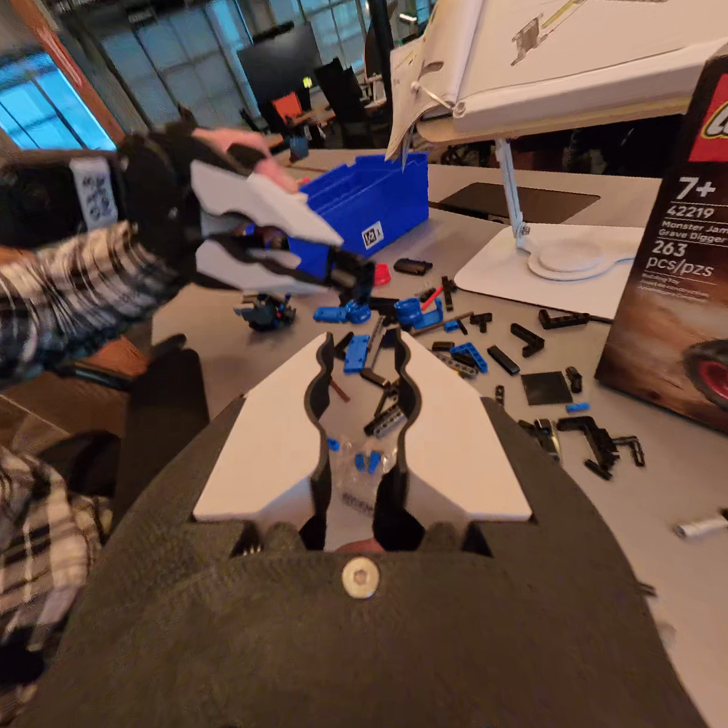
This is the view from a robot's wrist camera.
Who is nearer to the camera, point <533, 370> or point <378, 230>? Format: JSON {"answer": "point <533, 370>"}
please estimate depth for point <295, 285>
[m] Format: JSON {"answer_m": 0.202}
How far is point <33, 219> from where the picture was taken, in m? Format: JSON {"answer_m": 0.161}
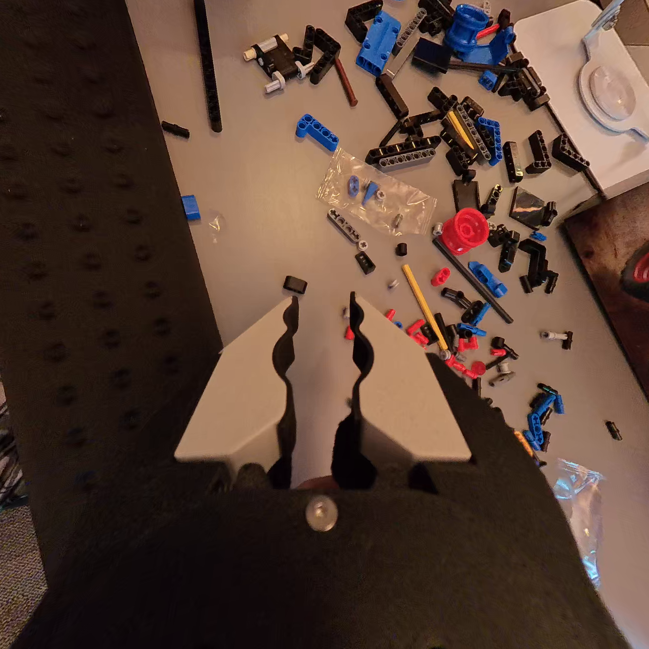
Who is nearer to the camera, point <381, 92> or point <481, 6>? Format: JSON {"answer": "point <381, 92>"}
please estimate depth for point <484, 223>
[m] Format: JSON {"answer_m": 0.212}
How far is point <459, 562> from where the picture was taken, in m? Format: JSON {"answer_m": 0.044}
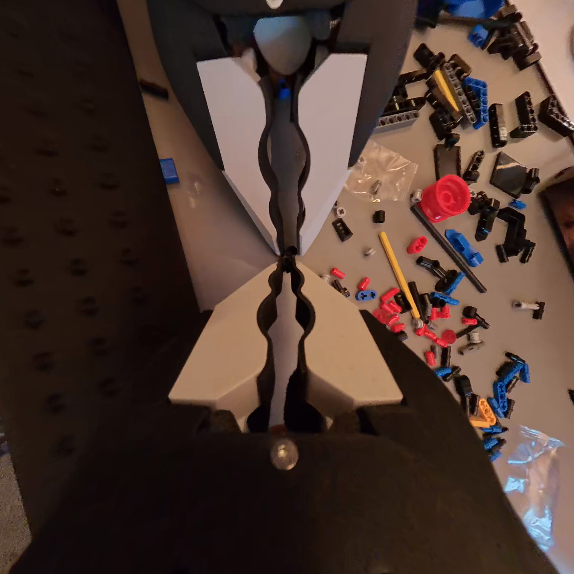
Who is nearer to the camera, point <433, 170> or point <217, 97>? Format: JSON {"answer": "point <217, 97>"}
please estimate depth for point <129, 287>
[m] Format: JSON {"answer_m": 0.130}
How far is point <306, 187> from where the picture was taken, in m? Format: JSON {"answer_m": 0.123}
